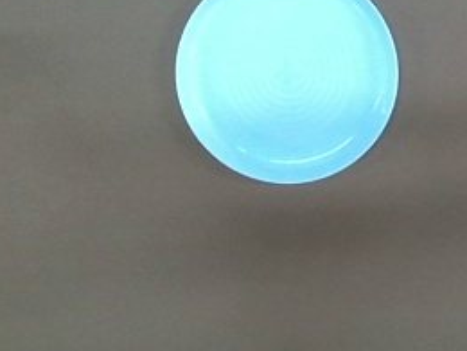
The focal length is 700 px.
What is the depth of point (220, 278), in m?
0.632
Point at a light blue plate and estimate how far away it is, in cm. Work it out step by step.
Location: (284, 62)
Opposite edges: (176, 73), (397, 73)
Apparent span = 397 - 176 = 221 px
Physical span: about 18.3 cm
Depth = focal length * physical span / apparent span = 700 * 18.3 / 221 = 58.0 cm
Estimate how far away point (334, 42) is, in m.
0.583
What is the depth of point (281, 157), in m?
0.602
